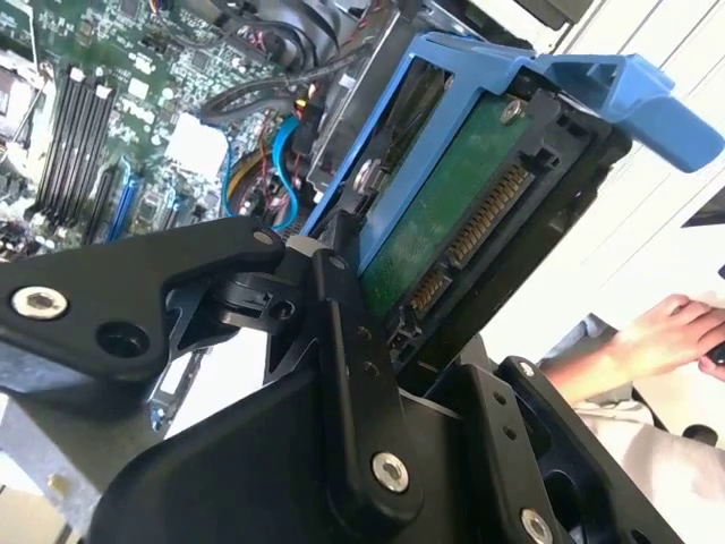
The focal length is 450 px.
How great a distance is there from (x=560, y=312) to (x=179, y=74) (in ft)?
1.477

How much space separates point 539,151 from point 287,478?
7.5cm

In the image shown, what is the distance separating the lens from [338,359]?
8.2 cm

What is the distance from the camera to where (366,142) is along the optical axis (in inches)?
7.37

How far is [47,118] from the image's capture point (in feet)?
1.238

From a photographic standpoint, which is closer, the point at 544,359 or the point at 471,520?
the point at 471,520

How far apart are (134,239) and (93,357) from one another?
0.100 feet

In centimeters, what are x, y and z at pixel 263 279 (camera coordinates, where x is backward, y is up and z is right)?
(-10.1, -0.2, -2.2)

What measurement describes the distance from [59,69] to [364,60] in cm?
27.0

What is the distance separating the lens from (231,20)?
34.4 centimetres

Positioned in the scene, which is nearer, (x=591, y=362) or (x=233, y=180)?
(x=233, y=180)

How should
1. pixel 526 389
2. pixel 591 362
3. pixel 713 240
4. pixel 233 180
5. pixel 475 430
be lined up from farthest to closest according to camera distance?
pixel 591 362
pixel 713 240
pixel 233 180
pixel 526 389
pixel 475 430

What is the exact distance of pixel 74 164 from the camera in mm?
397

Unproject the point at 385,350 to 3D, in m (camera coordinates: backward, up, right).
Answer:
(-0.091, -0.016, 0.005)

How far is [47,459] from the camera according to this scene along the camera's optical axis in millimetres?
62

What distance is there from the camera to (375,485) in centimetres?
6.2

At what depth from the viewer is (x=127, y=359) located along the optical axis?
0.065 meters

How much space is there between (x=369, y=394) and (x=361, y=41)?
0.238 m

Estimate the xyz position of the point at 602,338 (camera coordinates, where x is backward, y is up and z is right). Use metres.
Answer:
(-0.669, -0.103, 0.362)

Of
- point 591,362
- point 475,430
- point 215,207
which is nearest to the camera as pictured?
point 475,430

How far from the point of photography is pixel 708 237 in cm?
53.8

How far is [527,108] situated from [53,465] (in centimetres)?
10.4
